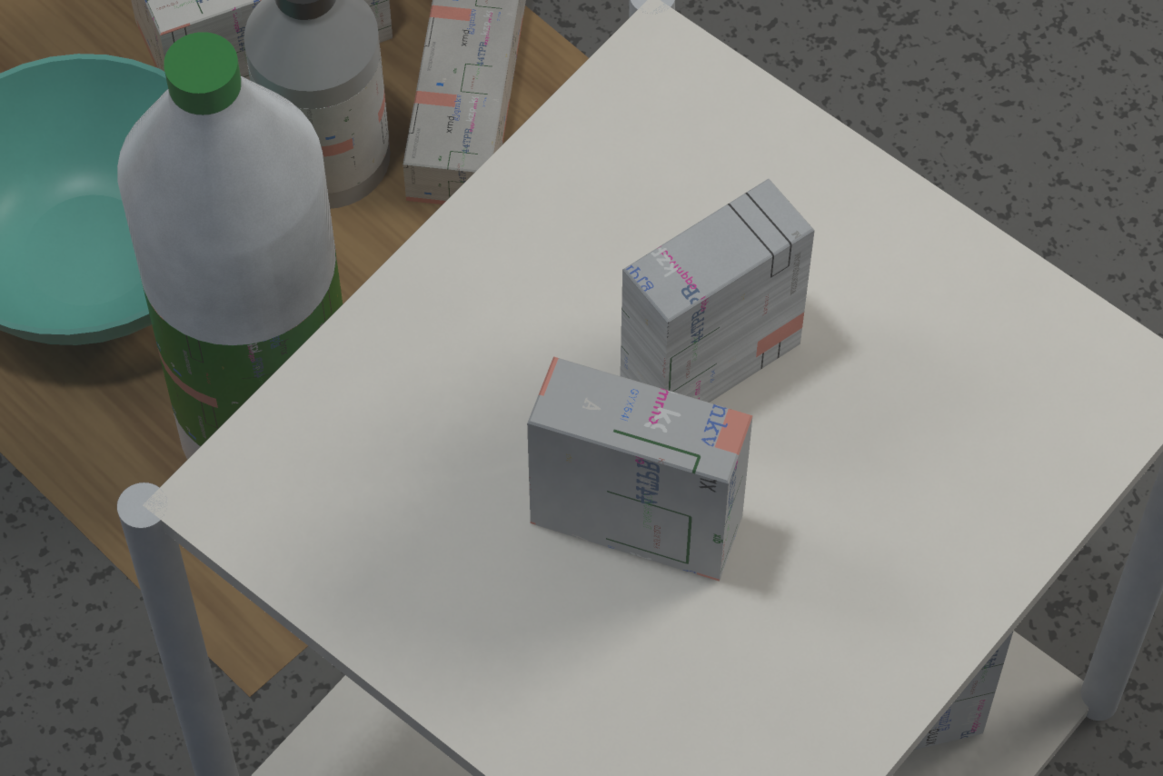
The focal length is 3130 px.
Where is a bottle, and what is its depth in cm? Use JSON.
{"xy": [226, 232], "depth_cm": 131.2}
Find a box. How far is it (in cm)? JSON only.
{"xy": [718, 297], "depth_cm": 111.7}
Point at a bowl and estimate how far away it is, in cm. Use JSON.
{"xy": [69, 198], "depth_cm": 160.0}
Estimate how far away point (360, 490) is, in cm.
116.9
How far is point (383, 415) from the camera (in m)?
1.184
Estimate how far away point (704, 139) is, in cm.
124.4
